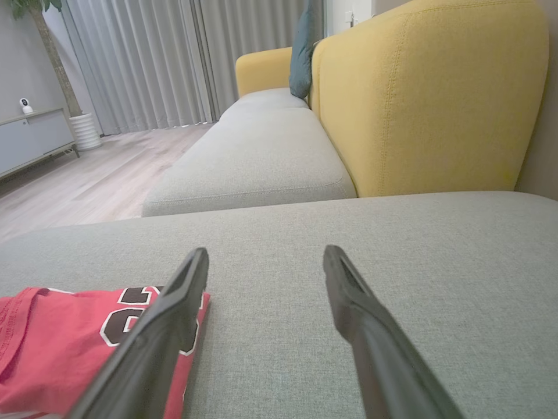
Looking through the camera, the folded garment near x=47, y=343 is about 8.6 inches away.
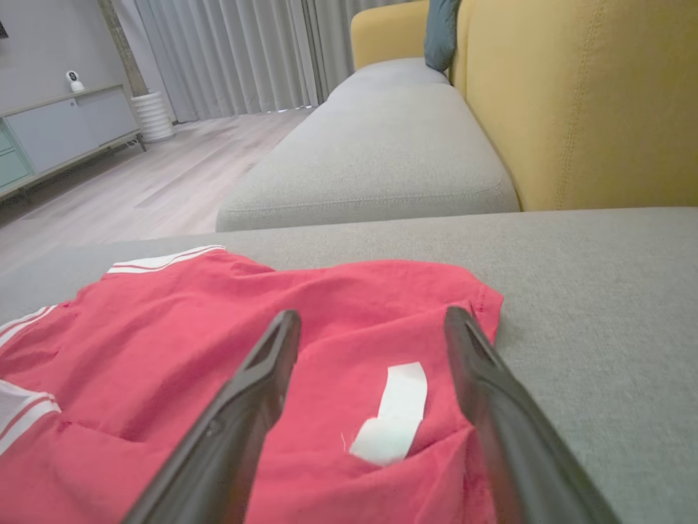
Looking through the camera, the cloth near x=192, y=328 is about 11.3 inches away.
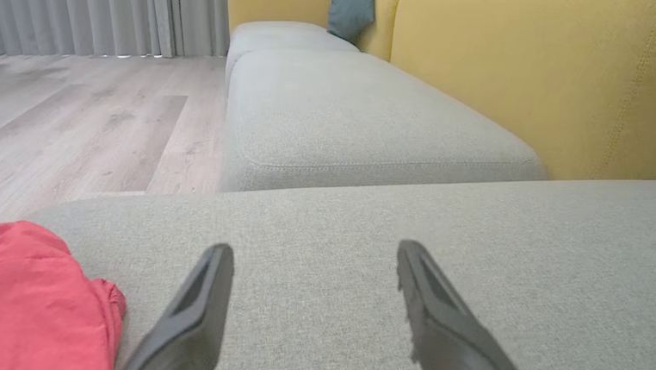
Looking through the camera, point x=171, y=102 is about 88.1 inches away.
